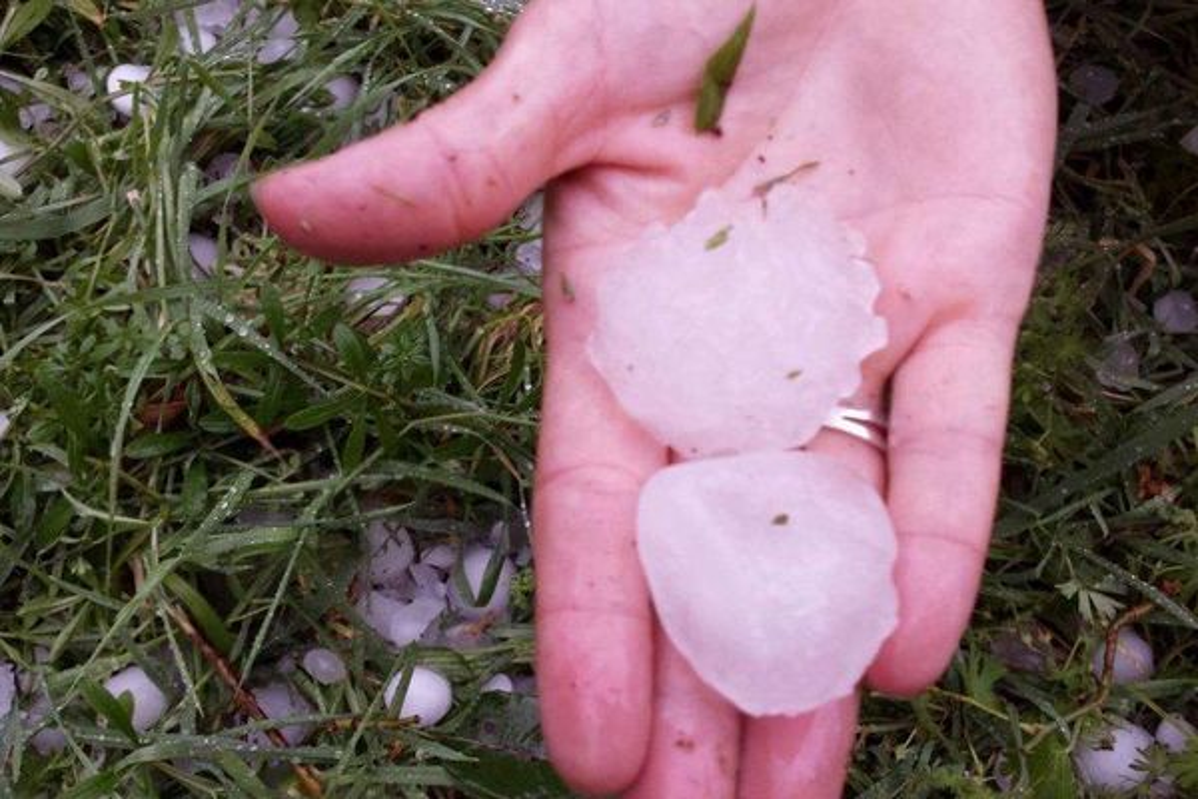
**Question:** What's the minimum gripper opening that fits around the ice chunk at (737,324)? Report lengths in inches.
**Answer:** 1.7

